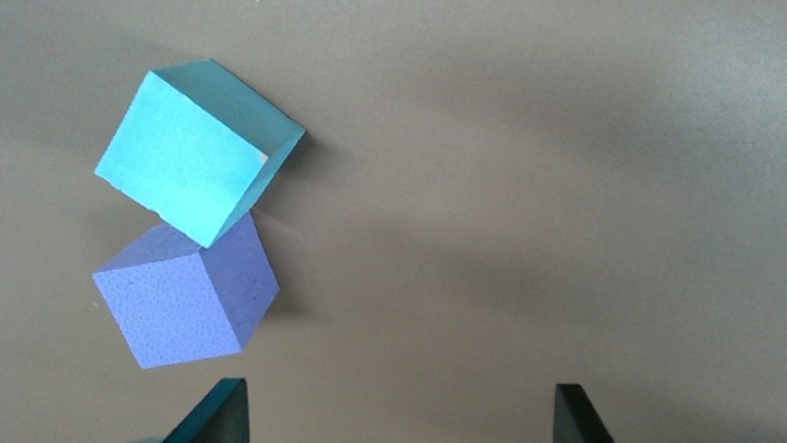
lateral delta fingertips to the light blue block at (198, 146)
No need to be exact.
Just about 10 cm left.

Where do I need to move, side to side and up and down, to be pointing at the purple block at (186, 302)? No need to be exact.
Approximately 11 cm left and 1 cm up.

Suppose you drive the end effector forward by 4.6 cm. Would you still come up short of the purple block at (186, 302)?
yes

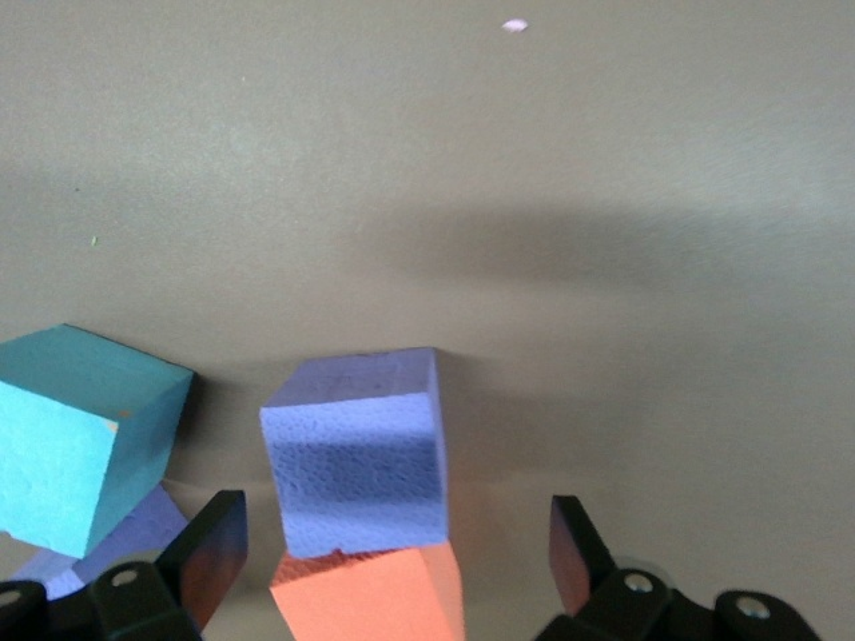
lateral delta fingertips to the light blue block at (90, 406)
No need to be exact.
Just about 11 cm left.

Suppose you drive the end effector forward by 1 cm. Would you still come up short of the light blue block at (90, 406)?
yes

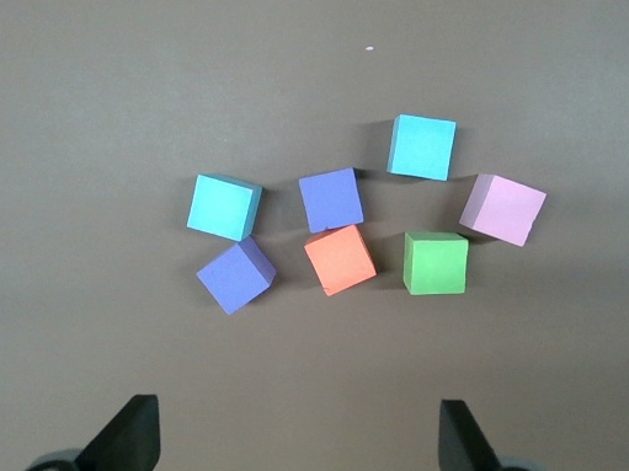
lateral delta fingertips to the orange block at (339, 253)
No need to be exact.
Just about 2 cm right.

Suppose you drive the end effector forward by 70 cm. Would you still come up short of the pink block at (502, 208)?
no

